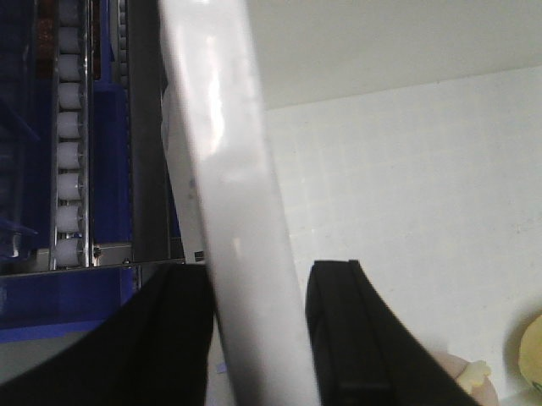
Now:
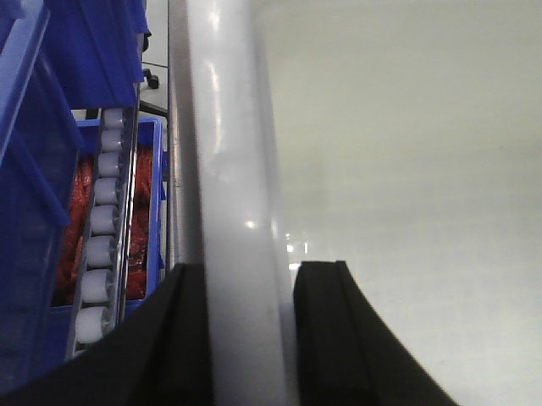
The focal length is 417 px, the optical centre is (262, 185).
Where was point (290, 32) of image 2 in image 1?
out of view
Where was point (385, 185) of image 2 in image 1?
out of view
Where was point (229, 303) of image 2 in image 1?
moved
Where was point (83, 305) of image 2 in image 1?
[60, 54]
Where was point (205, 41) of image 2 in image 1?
moved
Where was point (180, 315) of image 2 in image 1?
on the gripper
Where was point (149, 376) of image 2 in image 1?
on the gripper
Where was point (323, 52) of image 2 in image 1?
out of view
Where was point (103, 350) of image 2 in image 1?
on the gripper
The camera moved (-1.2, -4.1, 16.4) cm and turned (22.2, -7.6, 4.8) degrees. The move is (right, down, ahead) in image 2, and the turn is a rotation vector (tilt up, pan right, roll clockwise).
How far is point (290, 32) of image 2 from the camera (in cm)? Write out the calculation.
Same point in image 1: out of view, so can't triangulate
Estimated depth ≈ 20.8 cm
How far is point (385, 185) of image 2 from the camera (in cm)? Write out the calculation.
Same point in image 1: out of view, so can't triangulate
Estimated depth ≈ 31.3 cm
